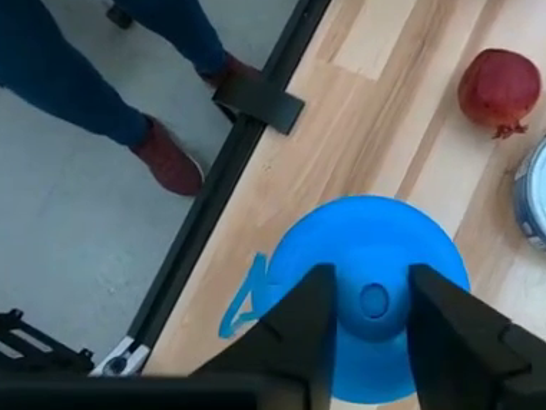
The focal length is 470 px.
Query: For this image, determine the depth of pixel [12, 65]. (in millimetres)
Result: 696
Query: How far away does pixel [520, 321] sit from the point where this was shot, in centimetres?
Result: 26.5
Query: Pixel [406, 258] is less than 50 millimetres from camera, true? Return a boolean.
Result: False
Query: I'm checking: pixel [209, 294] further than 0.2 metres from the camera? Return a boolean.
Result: True
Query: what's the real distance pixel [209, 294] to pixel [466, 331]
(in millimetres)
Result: 254
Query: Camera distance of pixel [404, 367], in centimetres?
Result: 10.5
